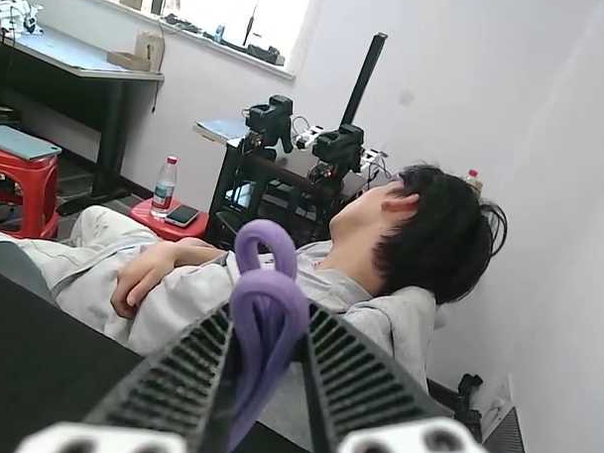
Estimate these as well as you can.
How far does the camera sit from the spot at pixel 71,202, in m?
around 2.307 meters
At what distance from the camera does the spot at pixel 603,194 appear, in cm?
around 128.4 centimeters
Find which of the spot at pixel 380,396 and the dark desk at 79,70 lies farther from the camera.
the dark desk at 79,70
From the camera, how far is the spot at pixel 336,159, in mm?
around 1220 millimeters
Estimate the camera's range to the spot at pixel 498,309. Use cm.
around 170.7 centimeters
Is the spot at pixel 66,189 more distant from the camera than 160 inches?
no
